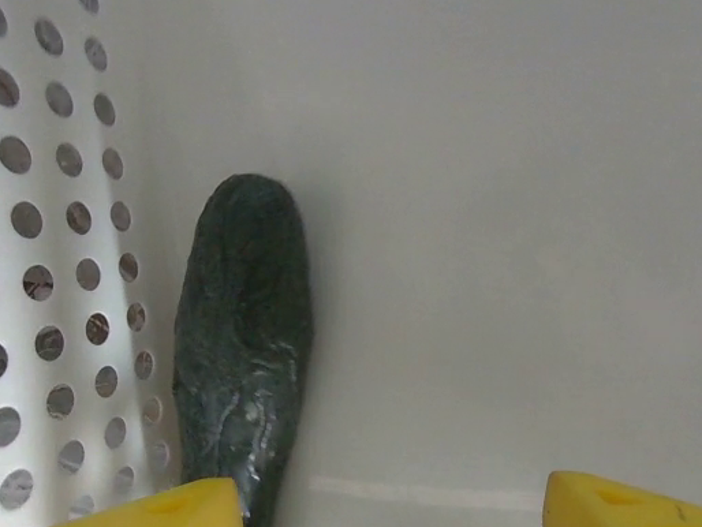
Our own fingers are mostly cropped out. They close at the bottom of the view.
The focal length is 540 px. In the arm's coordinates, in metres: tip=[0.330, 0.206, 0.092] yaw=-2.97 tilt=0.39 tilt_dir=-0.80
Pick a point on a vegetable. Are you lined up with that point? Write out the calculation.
Vegetable: pixel (242, 367)
Going straight down, the gripper lands at: (443, 386)
Error right in the image: about -0.050 m
Error up in the image: about 0.011 m
Image right, in the arm's axes = (cos(yaw), sin(yaw)) = (cos(-2.97), sin(-2.97)) = (-0.985, -0.171)
Image up, in the arm's axes = (-sin(yaw), cos(yaw)) = (0.171, -0.985)
Move = error right * image right + error up * image up = -0.050 * (-0.985, -0.171) + 0.011 * (0.171, -0.985) = (0.051, -0.002) m
Goal = tip + move = (0.330, 0.206) + (0.051, -0.002) = (0.381, 0.204) m
Distance to move = sqrt(0.051^2 + (-0.002)^2) = 0.051 m
Lined up (within 0.02 m)? 0.051 >= 0.02, so no
